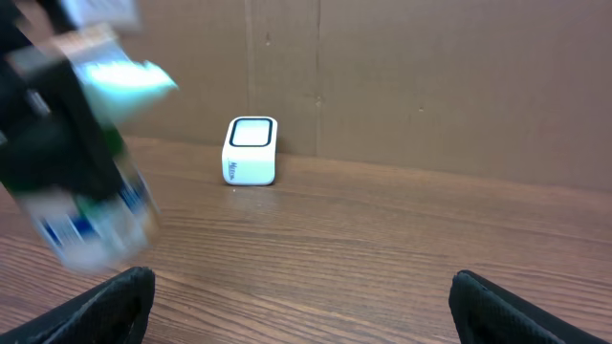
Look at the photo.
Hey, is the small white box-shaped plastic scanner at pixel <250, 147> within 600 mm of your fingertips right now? yes
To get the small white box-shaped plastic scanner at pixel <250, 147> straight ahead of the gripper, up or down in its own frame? down
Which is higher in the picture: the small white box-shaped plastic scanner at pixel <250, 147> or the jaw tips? the small white box-shaped plastic scanner at pixel <250, 147>
